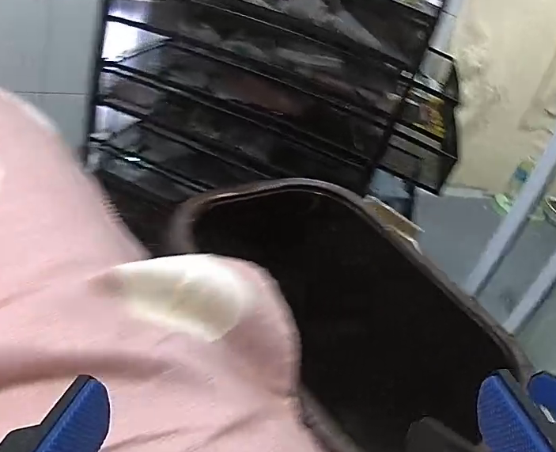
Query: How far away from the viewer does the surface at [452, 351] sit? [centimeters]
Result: 40.5
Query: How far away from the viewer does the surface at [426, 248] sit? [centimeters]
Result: 161.1
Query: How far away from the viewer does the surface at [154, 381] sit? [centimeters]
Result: 17.7
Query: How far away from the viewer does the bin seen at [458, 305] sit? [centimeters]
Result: 39.6
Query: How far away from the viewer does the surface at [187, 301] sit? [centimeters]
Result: 22.5
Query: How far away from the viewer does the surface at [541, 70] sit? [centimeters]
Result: 166.7
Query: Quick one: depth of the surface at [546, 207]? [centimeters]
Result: 113.2
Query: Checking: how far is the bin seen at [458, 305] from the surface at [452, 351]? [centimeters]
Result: 4.4
